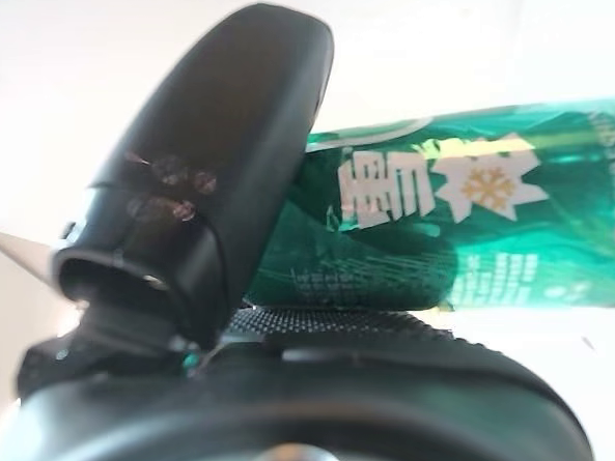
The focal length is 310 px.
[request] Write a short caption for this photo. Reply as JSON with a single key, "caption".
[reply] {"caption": "A green drink container with white lettering beside a black gripper finger"}
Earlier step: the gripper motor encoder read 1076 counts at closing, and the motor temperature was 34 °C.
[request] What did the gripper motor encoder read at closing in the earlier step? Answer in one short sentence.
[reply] The gripper motor encoder read 1076 counts.
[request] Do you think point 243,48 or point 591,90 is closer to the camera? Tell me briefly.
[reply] In the depth comparison of point 243,48 and point 591,90, the closer one is point 243,48.
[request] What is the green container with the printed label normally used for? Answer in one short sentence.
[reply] It is normally used to hold a drink.
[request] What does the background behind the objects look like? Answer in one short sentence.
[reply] The background is bright, plain and mostly white.
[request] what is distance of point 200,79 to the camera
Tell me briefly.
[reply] The camera sees point 200,79 at a depth of 0.063 m.
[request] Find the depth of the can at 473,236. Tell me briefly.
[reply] The depth of the can at 473,236 is 0.076 m.
